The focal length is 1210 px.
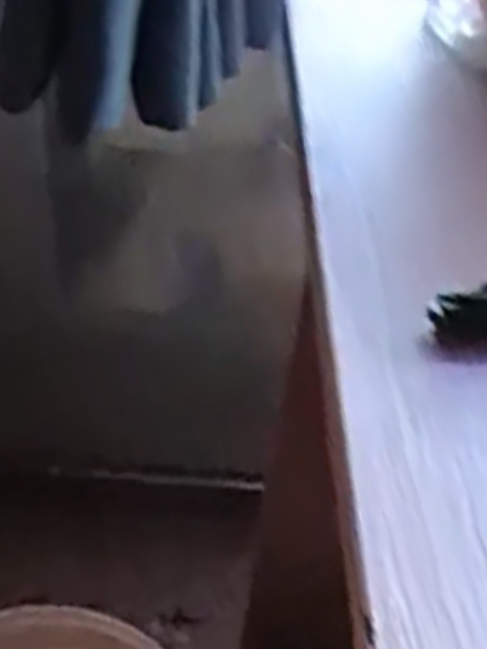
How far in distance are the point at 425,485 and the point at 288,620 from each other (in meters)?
0.712

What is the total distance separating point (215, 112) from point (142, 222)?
18.1 cm

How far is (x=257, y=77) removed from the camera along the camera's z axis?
46.31 inches

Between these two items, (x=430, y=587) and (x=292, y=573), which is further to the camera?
(x=292, y=573)

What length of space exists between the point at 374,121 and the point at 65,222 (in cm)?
71.7

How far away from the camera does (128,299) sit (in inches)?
55.94

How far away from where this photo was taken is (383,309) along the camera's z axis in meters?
0.496

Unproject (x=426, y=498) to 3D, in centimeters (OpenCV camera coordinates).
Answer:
(6.4, 6.1, 42.8)

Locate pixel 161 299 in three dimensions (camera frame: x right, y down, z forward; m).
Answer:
(-0.096, -0.030, 1.426)

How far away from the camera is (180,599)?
4.026 feet

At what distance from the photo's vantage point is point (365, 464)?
0.434 metres

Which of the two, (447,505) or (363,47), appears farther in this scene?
(363,47)

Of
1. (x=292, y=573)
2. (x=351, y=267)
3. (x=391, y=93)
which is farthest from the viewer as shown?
(x=292, y=573)

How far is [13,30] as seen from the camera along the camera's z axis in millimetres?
716

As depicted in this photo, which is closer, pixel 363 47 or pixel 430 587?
pixel 430 587

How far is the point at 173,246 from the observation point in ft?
4.508

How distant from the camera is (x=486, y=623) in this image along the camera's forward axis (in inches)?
15.89

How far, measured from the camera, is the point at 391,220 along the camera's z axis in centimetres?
55.6

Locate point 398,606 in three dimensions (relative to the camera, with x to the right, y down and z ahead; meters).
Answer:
(0.051, 0.093, 0.402)

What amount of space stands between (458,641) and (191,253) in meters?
1.017

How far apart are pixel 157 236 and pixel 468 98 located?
766 millimetres

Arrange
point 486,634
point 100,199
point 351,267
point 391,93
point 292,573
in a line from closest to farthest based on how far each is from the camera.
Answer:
point 486,634 < point 351,267 < point 391,93 < point 292,573 < point 100,199

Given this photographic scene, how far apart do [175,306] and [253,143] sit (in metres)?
0.234
